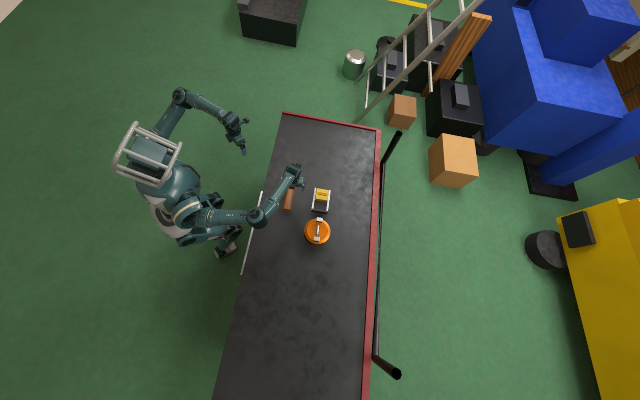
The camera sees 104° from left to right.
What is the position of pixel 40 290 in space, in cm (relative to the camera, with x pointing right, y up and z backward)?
(-218.0, -70.6, -197.4)

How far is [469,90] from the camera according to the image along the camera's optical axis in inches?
115.25

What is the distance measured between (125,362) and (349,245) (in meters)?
1.890

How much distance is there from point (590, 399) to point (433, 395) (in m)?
1.405

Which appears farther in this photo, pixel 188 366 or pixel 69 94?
pixel 69 94

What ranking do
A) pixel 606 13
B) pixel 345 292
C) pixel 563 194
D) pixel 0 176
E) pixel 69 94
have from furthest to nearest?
pixel 563 194 → pixel 69 94 → pixel 0 176 → pixel 606 13 → pixel 345 292

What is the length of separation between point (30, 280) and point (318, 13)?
4374 millimetres

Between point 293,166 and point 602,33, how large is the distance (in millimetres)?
3035

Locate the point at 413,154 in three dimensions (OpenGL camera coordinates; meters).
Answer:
(1.077, 0.524, -2.914)

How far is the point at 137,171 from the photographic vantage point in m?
0.979

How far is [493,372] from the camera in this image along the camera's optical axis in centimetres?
214.1

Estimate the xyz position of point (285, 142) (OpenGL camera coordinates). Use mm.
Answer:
(-239, 398, -1750)

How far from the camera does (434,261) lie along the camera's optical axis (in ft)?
8.048

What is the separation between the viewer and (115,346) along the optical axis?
189.6 centimetres

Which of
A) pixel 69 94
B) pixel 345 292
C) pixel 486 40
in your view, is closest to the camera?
pixel 345 292

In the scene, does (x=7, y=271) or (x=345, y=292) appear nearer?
(x=345, y=292)

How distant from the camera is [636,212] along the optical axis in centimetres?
194.2

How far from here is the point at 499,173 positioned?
9.712 feet

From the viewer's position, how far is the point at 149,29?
3159 millimetres

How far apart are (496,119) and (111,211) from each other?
3.875 m

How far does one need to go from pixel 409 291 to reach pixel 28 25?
16.884 feet

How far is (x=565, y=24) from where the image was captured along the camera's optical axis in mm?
2287

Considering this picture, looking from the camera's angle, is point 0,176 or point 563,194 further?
point 563,194
